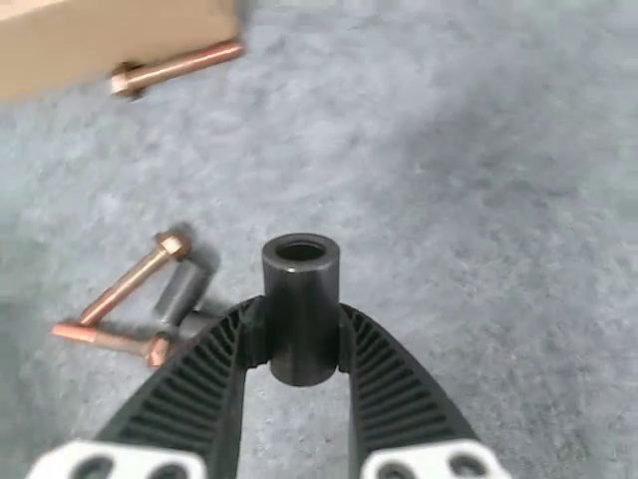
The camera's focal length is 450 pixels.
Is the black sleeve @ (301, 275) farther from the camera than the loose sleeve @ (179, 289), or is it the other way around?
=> The loose sleeve
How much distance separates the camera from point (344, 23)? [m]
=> 0.249 m
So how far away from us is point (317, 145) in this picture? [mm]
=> 247 mm
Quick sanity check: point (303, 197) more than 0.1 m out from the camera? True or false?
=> True
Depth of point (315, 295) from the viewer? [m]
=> 0.110 m
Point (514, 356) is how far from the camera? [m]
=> 0.227 m
